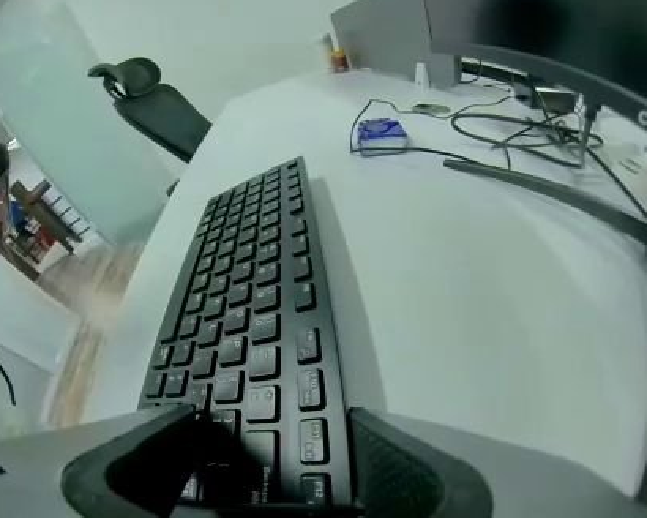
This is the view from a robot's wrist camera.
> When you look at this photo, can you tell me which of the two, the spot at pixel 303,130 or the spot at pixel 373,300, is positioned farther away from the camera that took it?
spot at pixel 303,130
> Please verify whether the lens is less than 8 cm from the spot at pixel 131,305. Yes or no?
no
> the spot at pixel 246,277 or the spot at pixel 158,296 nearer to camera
spot at pixel 246,277
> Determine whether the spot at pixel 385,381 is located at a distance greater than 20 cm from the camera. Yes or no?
no
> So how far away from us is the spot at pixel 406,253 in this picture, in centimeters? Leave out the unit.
18.0
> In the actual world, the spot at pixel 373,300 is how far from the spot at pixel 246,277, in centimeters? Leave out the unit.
8.3
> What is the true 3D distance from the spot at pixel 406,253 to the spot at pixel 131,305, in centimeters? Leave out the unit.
26.5
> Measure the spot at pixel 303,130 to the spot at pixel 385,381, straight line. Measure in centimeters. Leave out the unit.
43.6
